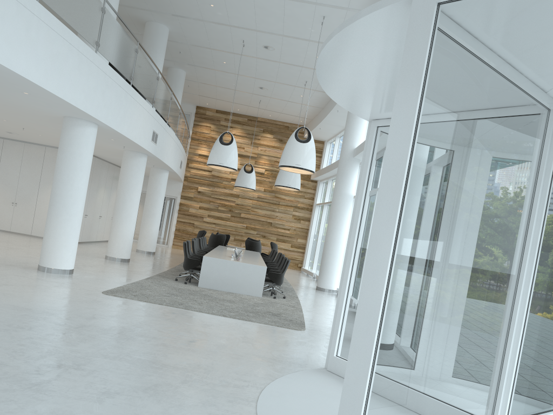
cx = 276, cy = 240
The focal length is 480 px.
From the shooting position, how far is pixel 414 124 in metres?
2.81

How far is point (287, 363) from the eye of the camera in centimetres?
589

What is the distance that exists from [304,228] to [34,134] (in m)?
12.3

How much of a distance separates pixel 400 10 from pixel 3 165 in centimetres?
1626

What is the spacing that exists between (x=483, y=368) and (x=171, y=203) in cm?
2093

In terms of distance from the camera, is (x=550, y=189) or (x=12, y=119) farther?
(x=12, y=119)

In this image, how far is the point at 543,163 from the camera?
7.88 feet

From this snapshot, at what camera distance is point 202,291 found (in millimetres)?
10521

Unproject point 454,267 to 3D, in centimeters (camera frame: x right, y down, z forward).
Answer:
(96, 15, 258)

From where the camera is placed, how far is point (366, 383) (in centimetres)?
283

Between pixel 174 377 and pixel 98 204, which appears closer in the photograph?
pixel 174 377

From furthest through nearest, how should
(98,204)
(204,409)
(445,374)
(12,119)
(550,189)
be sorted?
(98,204)
(12,119)
(204,409)
(445,374)
(550,189)

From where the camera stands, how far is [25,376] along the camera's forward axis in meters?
4.05

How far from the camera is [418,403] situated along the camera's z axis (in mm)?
2632

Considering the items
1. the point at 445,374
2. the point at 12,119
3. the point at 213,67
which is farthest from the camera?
the point at 213,67

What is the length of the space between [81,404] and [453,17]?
3.70 meters

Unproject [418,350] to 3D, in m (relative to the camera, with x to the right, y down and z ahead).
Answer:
(0.79, 0.61, 2.66)

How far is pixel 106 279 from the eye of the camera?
996 centimetres

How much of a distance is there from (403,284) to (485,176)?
0.74m

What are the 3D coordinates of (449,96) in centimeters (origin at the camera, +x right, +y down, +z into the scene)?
(97, -81, 269)

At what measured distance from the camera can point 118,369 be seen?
4.61 m

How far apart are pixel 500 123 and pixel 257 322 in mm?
6160

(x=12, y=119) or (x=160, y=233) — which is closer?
(x=12, y=119)
